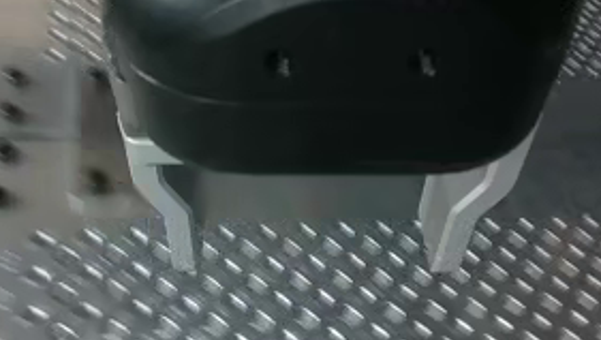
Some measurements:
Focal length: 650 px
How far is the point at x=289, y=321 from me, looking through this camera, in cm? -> Looks like 27.3 centimeters.
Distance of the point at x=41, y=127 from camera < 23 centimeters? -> no
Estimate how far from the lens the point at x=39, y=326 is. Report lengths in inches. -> It's about 9.7 inches away.
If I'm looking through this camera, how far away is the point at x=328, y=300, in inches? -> Its depth is about 11.2 inches.
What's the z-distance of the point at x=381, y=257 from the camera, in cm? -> 31.0 centimeters or so.
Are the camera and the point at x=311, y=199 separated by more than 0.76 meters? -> no
